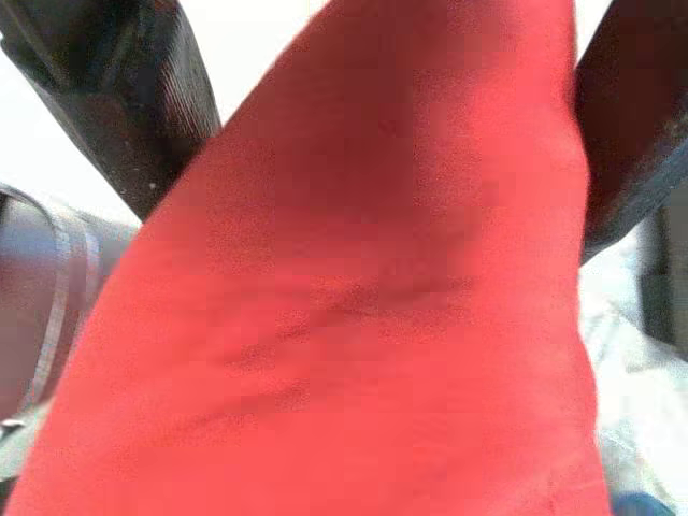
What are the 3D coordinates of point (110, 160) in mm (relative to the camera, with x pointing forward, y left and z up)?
(61, 35, 15)

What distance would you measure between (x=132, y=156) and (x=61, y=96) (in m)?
0.01

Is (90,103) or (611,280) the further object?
(611,280)

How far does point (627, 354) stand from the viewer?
80.4 cm

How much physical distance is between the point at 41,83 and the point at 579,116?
75 millimetres

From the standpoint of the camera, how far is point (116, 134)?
0.06m

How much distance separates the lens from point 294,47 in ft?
0.22

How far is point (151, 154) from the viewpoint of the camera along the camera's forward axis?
61mm

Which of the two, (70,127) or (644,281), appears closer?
(70,127)

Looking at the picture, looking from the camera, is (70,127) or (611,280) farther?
(611,280)

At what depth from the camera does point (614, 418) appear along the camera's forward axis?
79.8 cm

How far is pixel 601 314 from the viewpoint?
791 millimetres

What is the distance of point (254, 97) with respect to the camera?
65mm

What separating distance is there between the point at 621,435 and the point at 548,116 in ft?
3.15

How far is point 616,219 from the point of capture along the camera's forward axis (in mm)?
69

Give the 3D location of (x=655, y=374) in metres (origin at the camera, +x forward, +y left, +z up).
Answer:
(0.819, -0.604, -0.220)
